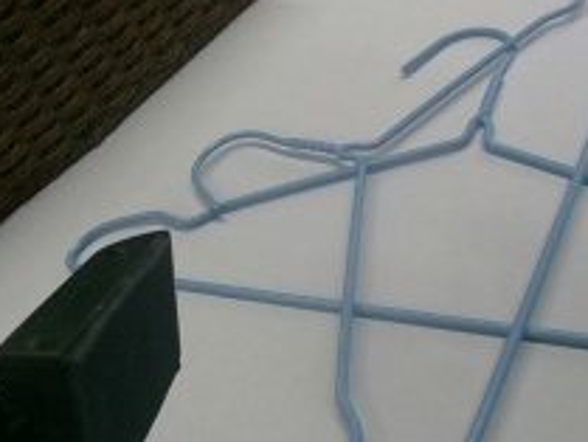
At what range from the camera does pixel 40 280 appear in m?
0.332

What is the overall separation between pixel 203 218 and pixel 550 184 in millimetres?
168

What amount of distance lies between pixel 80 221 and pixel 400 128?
18.8cm

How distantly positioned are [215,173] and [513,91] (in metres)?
0.165

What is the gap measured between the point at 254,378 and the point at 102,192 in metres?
0.178

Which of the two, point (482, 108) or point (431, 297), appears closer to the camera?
point (431, 297)

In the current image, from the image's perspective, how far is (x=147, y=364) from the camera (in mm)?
86

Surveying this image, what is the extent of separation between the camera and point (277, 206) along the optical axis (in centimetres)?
31.0

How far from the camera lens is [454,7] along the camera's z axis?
38.0 centimetres

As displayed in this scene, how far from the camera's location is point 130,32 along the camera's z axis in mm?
409

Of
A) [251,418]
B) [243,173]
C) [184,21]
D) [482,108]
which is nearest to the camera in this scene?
[251,418]

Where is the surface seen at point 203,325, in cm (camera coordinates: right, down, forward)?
(-3.9, 4.6, 27.2)

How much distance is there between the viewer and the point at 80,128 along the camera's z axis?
1.309 ft

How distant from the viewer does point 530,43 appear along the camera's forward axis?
1.084 ft

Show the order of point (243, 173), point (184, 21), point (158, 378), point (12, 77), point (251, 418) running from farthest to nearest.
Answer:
1. point (184, 21)
2. point (12, 77)
3. point (243, 173)
4. point (251, 418)
5. point (158, 378)

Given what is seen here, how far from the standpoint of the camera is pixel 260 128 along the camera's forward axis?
1.183ft

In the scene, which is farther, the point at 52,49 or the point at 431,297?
the point at 52,49

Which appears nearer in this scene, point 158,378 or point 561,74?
point 158,378

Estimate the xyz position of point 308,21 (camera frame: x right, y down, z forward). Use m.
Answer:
(0.010, -0.138, 0.428)

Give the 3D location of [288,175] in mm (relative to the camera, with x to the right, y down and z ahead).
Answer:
(-2, -23, 323)

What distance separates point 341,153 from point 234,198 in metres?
0.060

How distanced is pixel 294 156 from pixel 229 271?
7.9cm

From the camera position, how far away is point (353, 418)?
0.215 m
